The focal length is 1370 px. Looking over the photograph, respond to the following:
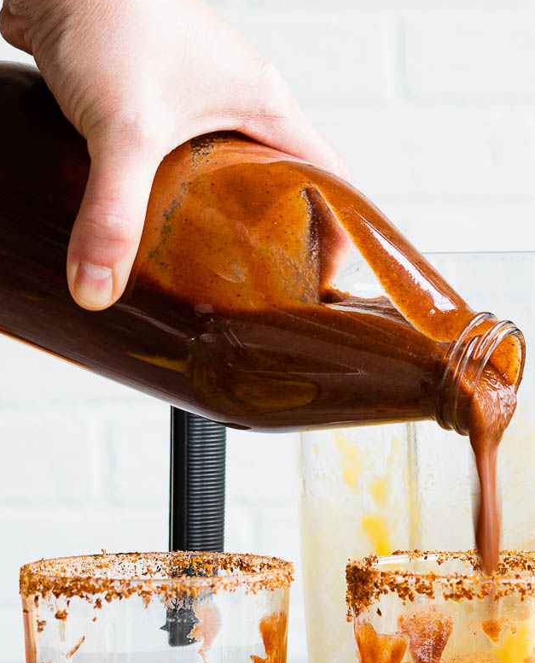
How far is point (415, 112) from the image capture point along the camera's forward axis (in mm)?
1644

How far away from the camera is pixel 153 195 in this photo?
1.89 ft

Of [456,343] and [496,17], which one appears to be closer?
[456,343]

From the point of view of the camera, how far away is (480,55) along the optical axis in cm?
165

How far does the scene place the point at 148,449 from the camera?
1618mm

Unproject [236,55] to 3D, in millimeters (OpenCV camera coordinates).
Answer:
(-14, -126, 643)

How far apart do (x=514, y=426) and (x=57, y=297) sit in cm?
22

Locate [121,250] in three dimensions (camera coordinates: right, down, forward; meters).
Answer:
(-0.06, -0.03, 0.54)

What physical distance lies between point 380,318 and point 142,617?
0.50ft

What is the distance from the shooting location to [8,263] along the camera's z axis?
1.93 feet

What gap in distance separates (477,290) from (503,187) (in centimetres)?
103

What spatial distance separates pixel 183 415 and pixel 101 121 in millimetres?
146

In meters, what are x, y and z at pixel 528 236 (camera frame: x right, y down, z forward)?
(0.31, -0.11, 1.64)

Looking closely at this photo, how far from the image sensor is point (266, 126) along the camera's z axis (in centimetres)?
65

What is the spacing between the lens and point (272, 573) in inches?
21.1

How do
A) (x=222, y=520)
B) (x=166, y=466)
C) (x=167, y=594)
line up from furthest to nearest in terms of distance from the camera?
(x=166, y=466) → (x=222, y=520) → (x=167, y=594)

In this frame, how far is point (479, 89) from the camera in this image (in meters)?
1.65

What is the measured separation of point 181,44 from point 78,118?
0.21ft

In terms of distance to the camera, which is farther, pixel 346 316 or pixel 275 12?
pixel 275 12

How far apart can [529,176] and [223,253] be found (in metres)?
1.15

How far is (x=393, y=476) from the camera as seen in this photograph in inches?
26.5

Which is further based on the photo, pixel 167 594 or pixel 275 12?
pixel 275 12

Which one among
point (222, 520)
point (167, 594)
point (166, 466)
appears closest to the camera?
point (167, 594)
